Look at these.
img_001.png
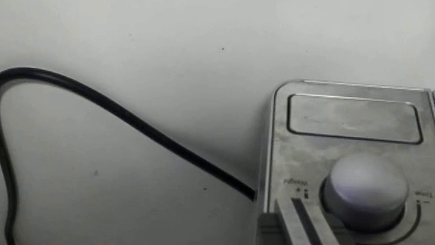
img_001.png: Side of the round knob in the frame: right.
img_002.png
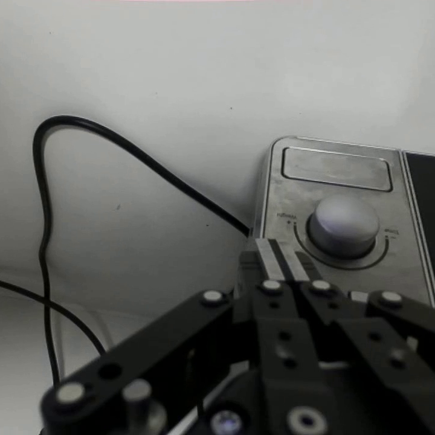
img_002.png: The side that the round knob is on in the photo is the right.
